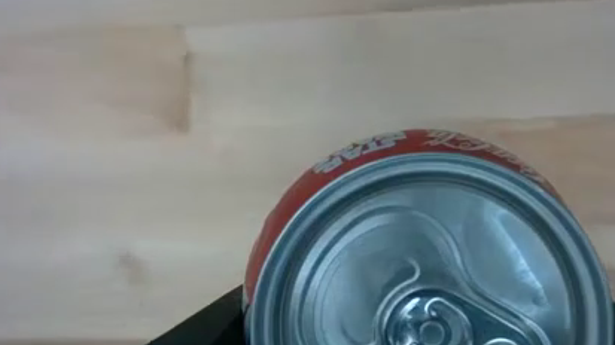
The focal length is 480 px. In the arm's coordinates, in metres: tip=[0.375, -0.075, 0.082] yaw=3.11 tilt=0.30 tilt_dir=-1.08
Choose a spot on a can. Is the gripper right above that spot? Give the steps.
Can: pixel (429, 305)
Going straight down, the gripper lands at: (414, 305)
Error right in the picture ≈ 0.005 m
Error up in the picture ≈ 0.008 m
Picture right, in the arm's axes = (cos(yaw), sin(yaw)) = (cos(3.11), sin(3.11)) = (-1.000, 0.032)
Picture up, in the arm's axes = (-sin(yaw), cos(yaw)) = (-0.032, -1.000)
Move = error right × picture right + error up × picture up = 0.005 × (-1.000, 0.032) + 0.008 × (-0.032, -1.000) = (-0.005, -0.008) m
New position = tip + move = (0.375, -0.075) + (-0.005, -0.008) = (0.370, -0.083) m
Distance to move = √((-0.005)² + (-0.008)²) = 0.009 m
Lined up (within 0.02 m)? 0.009 < 0.02, so yes
